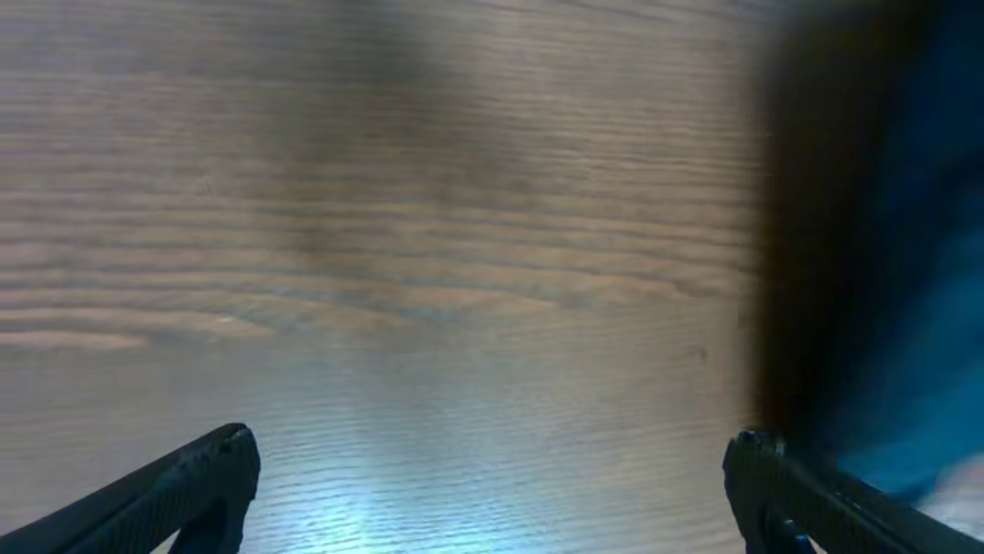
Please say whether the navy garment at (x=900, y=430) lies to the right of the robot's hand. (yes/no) yes
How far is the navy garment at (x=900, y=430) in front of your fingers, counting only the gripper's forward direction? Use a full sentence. The approach-axis offset between the TCP and the navy garment at (x=900, y=430) is 5.7 inches.
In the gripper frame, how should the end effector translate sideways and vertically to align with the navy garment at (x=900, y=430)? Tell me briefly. The gripper should go 9.1 inches right and 5.1 inches down.
